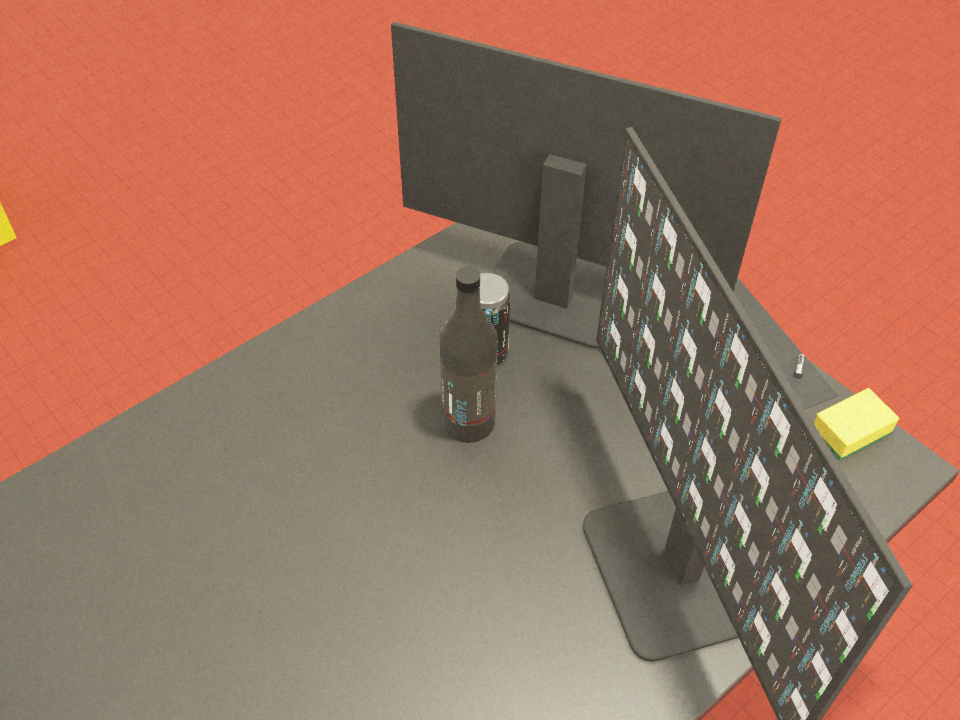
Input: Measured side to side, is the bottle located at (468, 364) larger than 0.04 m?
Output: yes
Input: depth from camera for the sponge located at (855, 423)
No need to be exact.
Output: 1.5 m
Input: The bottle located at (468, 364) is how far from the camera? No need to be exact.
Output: 1.4 m
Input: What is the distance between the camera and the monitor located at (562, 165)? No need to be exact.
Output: 1.4 m
